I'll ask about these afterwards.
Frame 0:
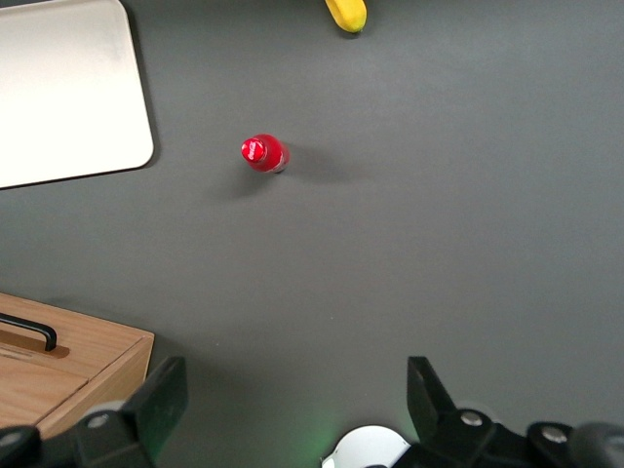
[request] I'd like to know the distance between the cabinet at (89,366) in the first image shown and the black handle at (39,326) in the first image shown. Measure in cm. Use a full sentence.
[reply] The distance separating the cabinet at (89,366) in the first image shown and the black handle at (39,326) in the first image shown is roughly 10.3 cm.
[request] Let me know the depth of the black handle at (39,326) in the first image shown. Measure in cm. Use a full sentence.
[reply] Looking through the camera, the black handle at (39,326) in the first image shown is about 55.8 cm away.
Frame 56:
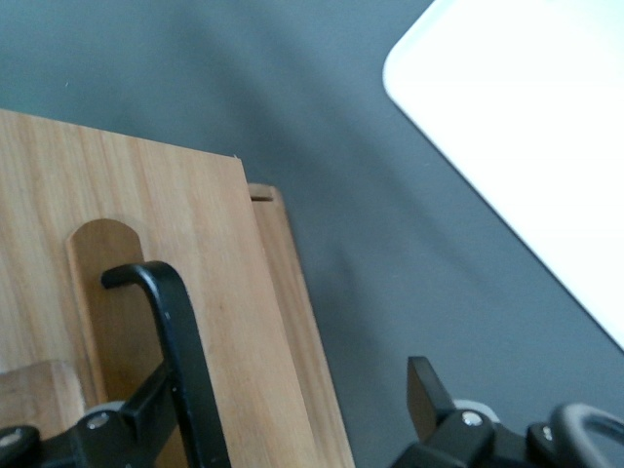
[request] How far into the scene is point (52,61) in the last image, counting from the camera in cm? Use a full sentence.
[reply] From the lens, point (52,61) in the last image is about 61.8 cm away.
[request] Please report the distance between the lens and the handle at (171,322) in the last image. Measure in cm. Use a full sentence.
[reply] The range from the camera to the handle at (171,322) in the last image is 12.6 cm.
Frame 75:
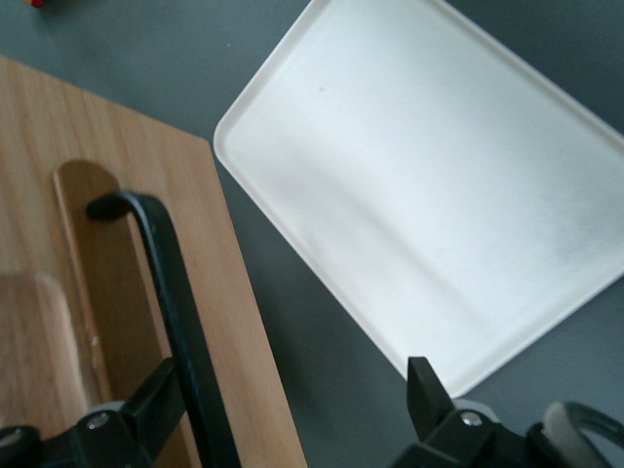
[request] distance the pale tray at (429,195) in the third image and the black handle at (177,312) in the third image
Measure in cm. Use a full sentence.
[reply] The pale tray at (429,195) in the third image and the black handle at (177,312) in the third image are 27.9 cm apart.
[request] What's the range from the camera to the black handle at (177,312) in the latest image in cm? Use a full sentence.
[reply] As far as I can tell, the black handle at (177,312) in the latest image is 12.9 cm from the camera.
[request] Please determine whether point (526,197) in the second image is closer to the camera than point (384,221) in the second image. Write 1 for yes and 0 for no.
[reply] 1
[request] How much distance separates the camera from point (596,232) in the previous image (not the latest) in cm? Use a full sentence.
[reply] The z-distance from the camera to point (596,232) in the previous image (not the latest) is 28.9 cm.
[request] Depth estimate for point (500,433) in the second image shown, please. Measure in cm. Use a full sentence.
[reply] From the lens, point (500,433) in the second image shown is about 9.6 cm away.
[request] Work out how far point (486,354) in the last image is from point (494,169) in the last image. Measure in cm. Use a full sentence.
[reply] Measured point to point, point (486,354) in the last image and point (494,169) in the last image are 16.5 cm apart.
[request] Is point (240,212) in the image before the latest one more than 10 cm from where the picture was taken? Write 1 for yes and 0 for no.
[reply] 1
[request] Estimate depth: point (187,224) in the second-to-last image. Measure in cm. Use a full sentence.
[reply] In camera coordinates, point (187,224) in the second-to-last image has a depth of 20.9 cm.
